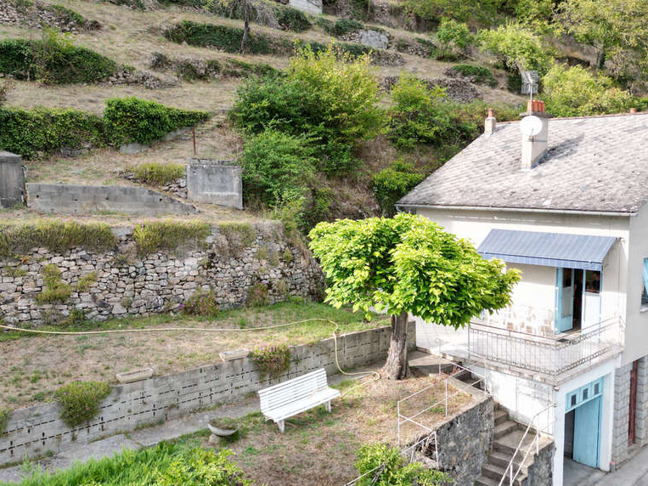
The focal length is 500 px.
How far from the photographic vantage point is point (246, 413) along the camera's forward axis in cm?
1157

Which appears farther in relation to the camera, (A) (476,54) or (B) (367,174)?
(A) (476,54)

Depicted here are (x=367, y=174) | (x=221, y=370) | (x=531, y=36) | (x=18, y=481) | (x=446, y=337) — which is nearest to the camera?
(x=18, y=481)

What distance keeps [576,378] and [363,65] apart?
15.4m

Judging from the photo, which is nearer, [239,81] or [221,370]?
[221,370]

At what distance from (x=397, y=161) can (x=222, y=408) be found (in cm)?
1313

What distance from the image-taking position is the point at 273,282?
16.5 metres

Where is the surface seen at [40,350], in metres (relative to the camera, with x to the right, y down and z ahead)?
(-6.30, 2.41, 11.95)

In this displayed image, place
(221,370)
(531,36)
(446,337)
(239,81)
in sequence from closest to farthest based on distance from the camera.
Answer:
(221,370) < (446,337) < (239,81) < (531,36)

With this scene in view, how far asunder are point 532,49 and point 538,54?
0.61 metres

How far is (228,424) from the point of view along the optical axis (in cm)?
1094

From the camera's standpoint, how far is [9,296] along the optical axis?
42.4ft

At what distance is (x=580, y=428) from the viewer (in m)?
13.9

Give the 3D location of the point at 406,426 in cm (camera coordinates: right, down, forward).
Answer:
(177, 392, 1057)

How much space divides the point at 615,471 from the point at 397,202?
35.4 ft

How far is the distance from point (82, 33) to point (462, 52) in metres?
27.1

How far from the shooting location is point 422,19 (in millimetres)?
42526

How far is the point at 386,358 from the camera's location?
14409 mm

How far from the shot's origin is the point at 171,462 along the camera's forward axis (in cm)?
682

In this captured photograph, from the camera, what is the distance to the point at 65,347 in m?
12.2

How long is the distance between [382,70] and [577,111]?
1261cm

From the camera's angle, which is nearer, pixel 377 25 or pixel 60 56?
pixel 60 56

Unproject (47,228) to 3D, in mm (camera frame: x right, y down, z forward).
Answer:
(-6988, -379, 13603)
